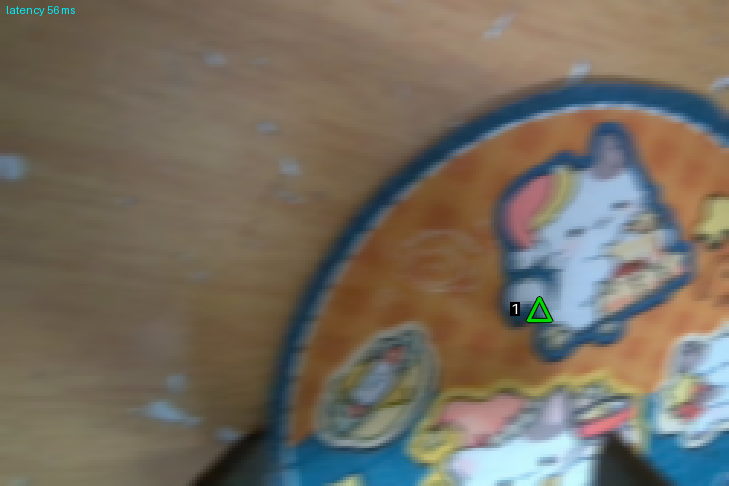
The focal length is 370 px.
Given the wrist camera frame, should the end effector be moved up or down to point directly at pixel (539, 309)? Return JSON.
{"estimate": "up"}

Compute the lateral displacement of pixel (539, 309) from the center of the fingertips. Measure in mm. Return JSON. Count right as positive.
{"right_mm": 35}

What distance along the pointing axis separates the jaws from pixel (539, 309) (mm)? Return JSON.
{"estimate_mm": 20}

